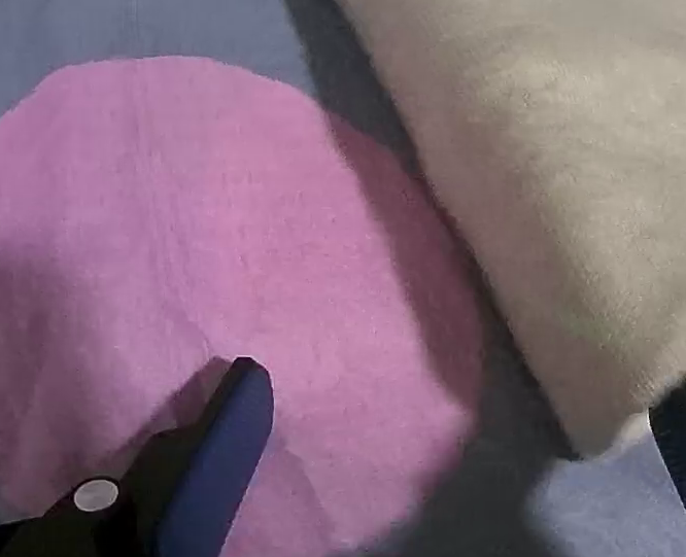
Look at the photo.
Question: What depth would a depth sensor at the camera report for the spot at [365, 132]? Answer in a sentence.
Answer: It's about 17.1 centimeters away.

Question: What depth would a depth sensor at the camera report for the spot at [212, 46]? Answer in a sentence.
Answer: It's about 17.6 centimeters away.

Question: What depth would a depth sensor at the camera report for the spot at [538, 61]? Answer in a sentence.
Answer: It's about 13.4 centimeters away.

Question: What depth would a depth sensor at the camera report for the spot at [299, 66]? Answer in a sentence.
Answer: It's about 18.0 centimeters away.

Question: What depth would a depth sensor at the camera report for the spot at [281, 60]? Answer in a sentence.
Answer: It's about 18.0 centimeters away.

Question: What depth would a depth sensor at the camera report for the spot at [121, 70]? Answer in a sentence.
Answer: It's about 16.1 centimeters away.

